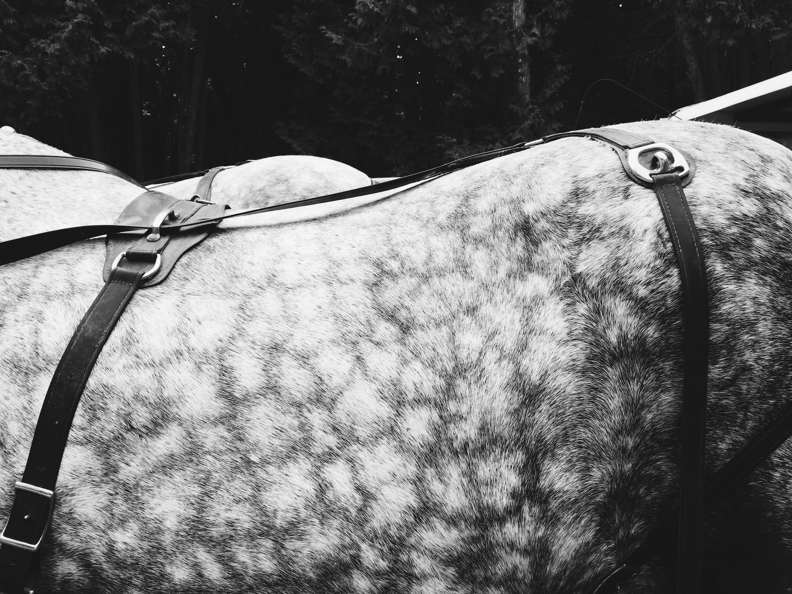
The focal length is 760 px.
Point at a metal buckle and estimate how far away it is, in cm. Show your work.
Location: (649, 172)
Edge pixels: (627, 161), (687, 162)
Span in the image = sqrt((687 - 627)^2 + (162 - 161)^2) = 60 px
Actual span ≈ 9.5 cm
Depth = focal length * actual span / span in the image = 760 * 9.5 / 60 = 120.3 cm
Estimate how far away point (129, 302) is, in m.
1.263
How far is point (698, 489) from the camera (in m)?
1.145
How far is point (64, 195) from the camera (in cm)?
144.4
